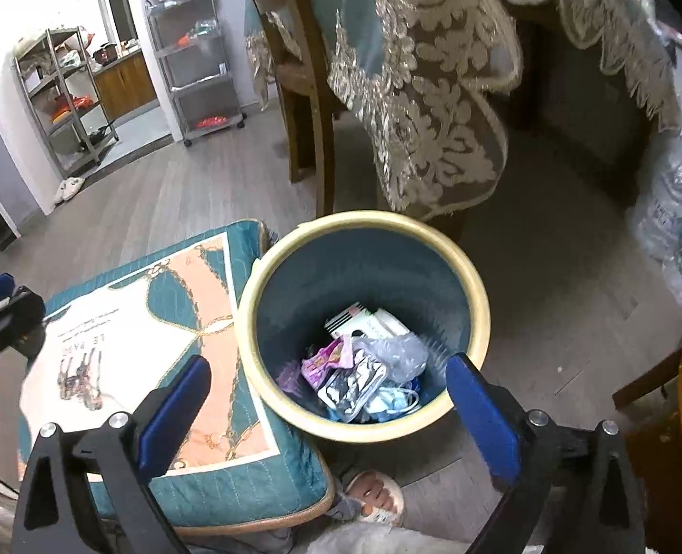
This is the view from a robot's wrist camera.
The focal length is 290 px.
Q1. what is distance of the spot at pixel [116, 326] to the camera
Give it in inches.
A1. 13.4 inches

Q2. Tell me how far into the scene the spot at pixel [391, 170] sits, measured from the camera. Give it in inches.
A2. 12.6 inches

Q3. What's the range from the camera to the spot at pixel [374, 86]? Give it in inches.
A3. 10.6 inches

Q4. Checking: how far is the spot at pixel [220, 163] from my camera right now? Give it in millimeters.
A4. 1099 millimeters

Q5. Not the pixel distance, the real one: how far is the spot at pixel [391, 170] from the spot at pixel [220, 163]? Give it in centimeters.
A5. 102.7 centimeters

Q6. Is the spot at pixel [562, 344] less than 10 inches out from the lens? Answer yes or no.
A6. no

